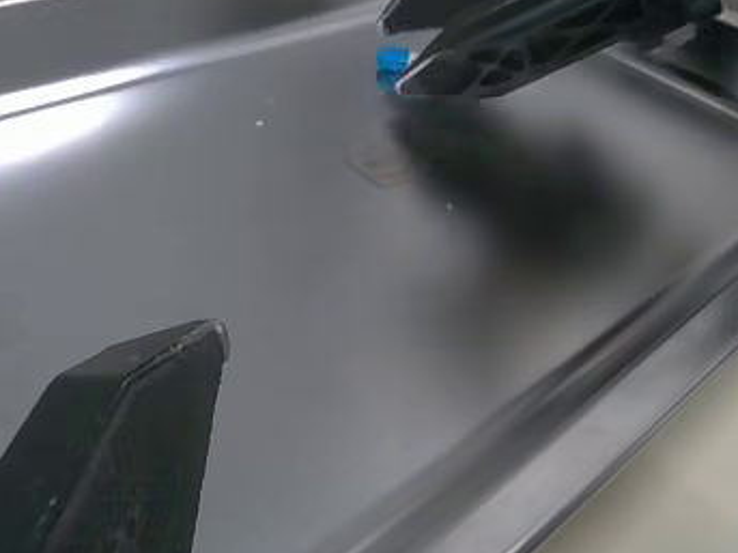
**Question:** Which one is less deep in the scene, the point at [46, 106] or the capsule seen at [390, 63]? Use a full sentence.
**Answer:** The point at [46, 106] and the capsule seen at [390, 63] differ in depth, and the closer of them is the point at [46, 106].

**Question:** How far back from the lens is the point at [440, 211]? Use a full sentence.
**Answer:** The scene depth at the point at [440, 211] is 21.6 centimetres.

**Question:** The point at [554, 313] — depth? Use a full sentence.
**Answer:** The photo places the point at [554, 313] at a depth of 19.0 centimetres.

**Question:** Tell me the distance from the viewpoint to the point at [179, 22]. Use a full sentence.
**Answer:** The estimated depth of the point at [179, 22] from the camera is 26.5 centimetres.

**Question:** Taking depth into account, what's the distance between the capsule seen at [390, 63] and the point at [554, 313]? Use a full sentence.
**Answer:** The Euclidean distance from the capsule seen at [390, 63] to the point at [554, 313] measures 11.8 centimetres.

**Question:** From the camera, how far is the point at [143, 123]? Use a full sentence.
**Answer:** In camera coordinates, the point at [143, 123] has a depth of 23.3 centimetres.

